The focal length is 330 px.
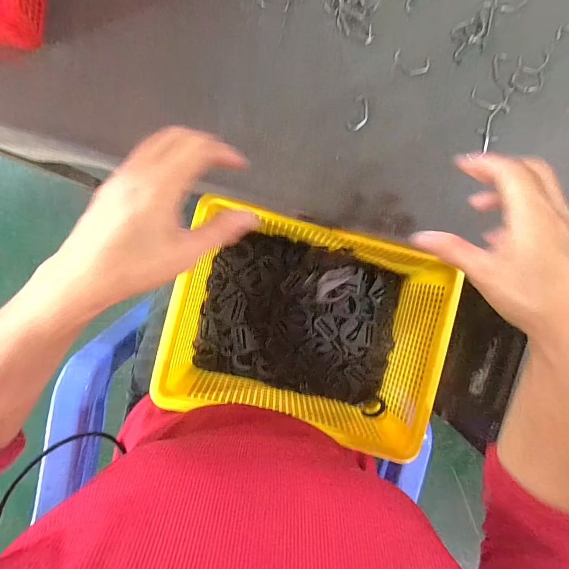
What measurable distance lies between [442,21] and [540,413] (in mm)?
353

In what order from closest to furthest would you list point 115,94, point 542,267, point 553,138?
1. point 542,267
2. point 115,94
3. point 553,138

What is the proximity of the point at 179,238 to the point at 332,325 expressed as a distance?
269 millimetres

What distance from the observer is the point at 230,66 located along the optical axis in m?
0.298

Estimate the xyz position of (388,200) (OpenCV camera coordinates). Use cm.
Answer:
(10.3, -8.2, 32.0)

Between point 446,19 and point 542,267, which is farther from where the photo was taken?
point 446,19

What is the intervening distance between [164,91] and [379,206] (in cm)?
22.6

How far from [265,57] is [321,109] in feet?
0.228

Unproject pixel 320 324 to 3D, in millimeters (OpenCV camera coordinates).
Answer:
(46, 51, 422)

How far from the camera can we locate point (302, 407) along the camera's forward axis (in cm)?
38.7

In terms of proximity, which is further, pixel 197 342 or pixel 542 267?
pixel 197 342

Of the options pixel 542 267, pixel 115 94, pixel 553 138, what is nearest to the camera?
pixel 542 267

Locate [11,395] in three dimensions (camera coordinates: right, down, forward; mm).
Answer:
(-175, 71, 209)

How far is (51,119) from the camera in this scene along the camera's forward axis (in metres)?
0.290

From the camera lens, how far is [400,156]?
31.9 centimetres

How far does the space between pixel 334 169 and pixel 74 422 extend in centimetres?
40.1

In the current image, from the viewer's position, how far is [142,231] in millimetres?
189

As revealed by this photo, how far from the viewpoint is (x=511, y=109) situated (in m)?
0.326

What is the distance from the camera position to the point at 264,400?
14.95 inches

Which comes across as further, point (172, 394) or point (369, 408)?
point (369, 408)

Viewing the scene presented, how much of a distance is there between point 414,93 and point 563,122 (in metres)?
0.165

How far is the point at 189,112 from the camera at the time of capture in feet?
0.977

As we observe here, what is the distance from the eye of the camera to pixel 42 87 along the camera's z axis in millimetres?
277
